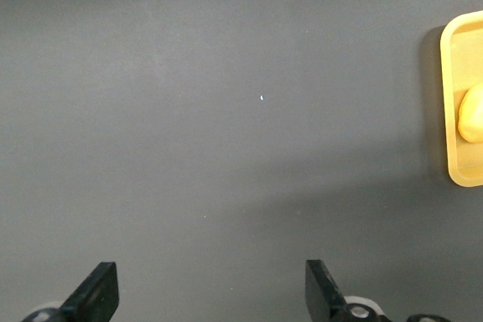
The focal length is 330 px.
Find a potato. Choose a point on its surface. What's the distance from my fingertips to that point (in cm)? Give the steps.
Where the fingertips would meet: at (212, 282), depth ≈ 16.4 cm
Potato: at (479, 114), depth ≈ 47.8 cm
Ahead = object depth − fingertip depth = 47.8 − 16.4 = 31.4 cm
Right of the fingertips ≈ 37.6 cm
Down from the fingertips ≈ -12.9 cm
Straight-line distance = √(ahead² + right² + down²) = √(31.4² + 37.6² + (-12.9)²) = 50.7 cm
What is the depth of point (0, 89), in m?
0.52
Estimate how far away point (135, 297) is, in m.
0.59
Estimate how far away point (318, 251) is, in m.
0.57
